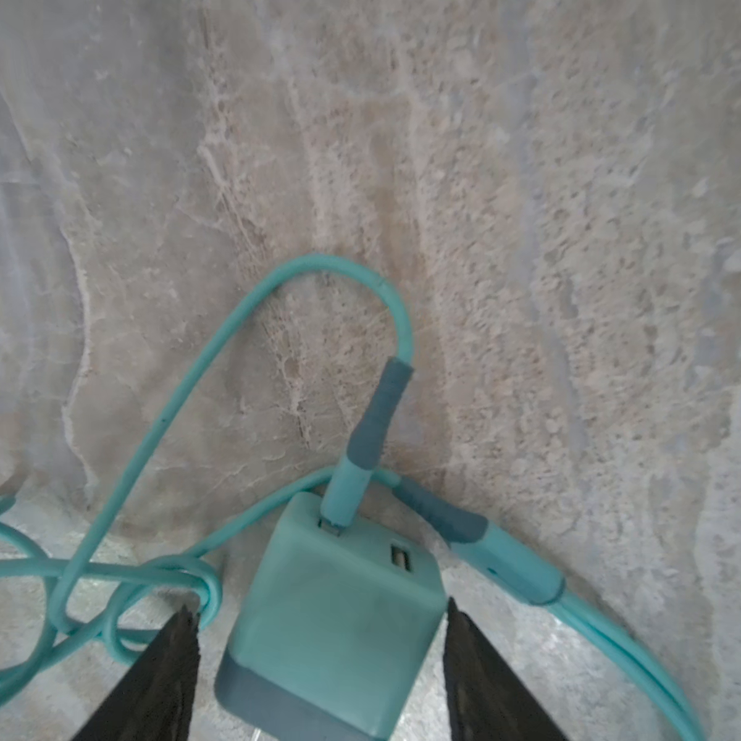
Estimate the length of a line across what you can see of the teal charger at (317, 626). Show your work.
Real span ≈ 3.8 cm
Edges: (248, 596), (418, 670)
Span in pixels = √((418 - 248)² + (670 - 596)²) = 185 px
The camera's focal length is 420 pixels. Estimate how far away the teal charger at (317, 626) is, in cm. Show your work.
Distance = focal length × real span / span in pixels = 420 × 3.8 / 185 = 8.6 cm
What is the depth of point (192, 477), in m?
0.12
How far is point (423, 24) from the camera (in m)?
0.10
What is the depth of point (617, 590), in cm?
10.6
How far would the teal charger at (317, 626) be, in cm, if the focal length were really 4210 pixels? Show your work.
Distance = focal length × real span / span in pixels = 4210 × 3.8 / 185 = 86.5 cm
